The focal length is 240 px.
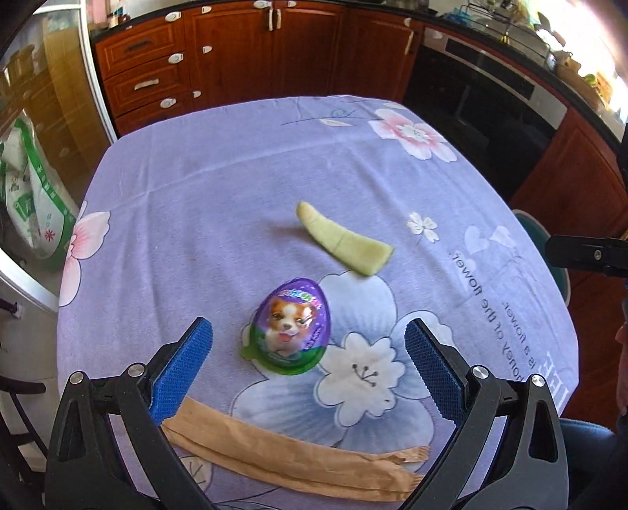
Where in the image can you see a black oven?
(487, 90)

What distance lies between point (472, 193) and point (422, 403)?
0.28 metres

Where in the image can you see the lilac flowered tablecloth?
(236, 188)

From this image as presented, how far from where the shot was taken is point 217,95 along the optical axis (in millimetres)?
949

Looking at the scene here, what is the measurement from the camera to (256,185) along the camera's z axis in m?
0.23

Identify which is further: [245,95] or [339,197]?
[245,95]

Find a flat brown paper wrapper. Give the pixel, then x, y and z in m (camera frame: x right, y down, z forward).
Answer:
(298,459), at (-0.005, 0.128, 0.110)

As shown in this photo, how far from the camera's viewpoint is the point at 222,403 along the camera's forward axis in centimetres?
12.8

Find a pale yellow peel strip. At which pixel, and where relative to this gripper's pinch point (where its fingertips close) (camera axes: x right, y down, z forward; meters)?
(345, 243), offset (0.032, -0.044, 0.066)

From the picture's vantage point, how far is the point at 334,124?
1.053 feet

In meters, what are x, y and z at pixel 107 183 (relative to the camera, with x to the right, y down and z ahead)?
(-0.265, -0.095, 0.229)

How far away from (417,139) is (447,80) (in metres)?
0.59

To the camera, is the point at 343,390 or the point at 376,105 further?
the point at 376,105

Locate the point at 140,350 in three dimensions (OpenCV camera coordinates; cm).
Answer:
(-12.3, 7.2, 13.8)

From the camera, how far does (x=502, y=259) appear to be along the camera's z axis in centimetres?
21.5

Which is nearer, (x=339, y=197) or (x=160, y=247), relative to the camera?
(x=160, y=247)

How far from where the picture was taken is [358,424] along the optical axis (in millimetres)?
127

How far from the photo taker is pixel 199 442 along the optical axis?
0.351 ft

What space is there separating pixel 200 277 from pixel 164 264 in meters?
0.04

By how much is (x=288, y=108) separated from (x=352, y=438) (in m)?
0.43

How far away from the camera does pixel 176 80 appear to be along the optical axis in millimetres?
776
